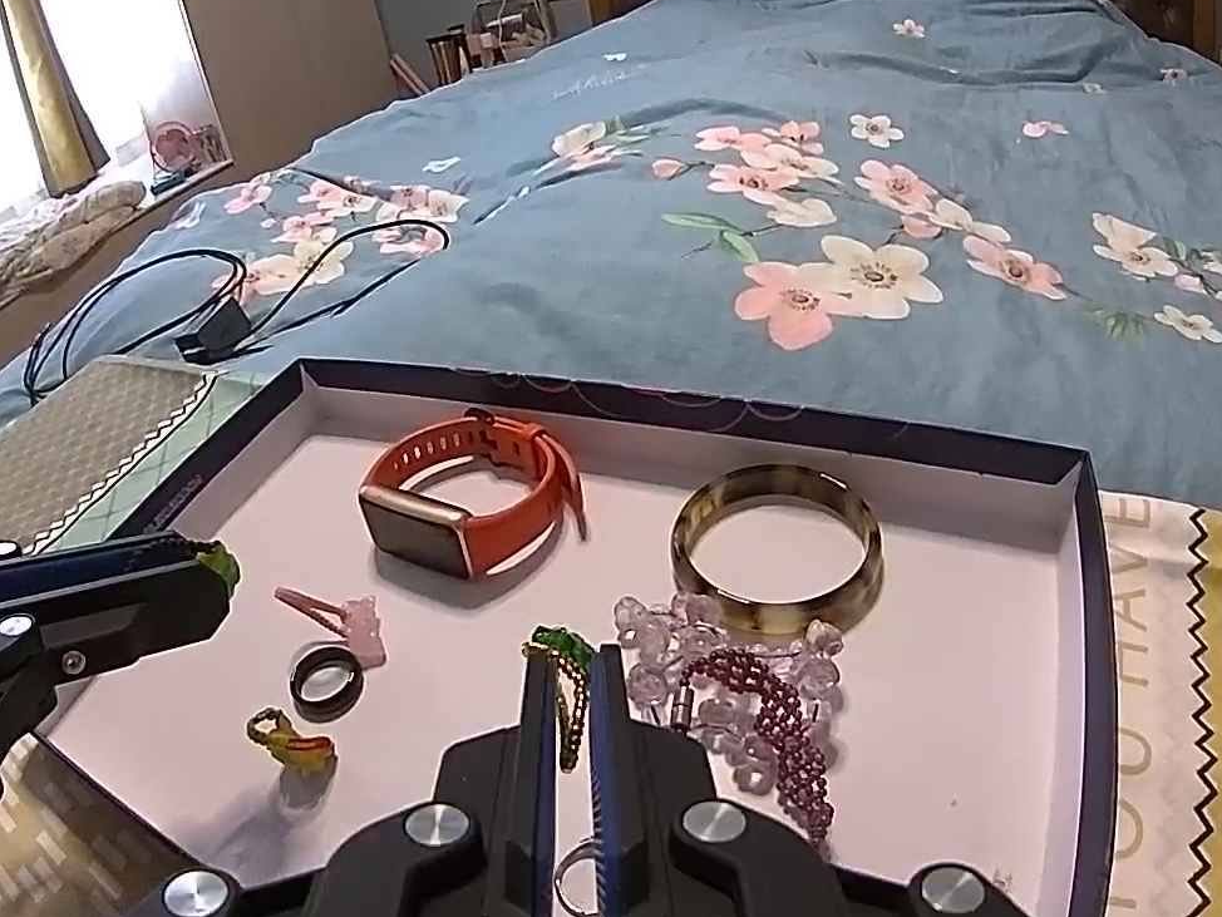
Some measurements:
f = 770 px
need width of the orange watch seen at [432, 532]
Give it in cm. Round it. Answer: roughly 7 centimeters
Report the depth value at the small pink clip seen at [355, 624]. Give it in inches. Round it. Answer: Estimated at 8 inches.
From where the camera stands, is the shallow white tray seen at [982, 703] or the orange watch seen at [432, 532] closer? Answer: the shallow white tray
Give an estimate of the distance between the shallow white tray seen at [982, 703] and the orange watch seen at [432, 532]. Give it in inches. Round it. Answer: Best guess: 6 inches.
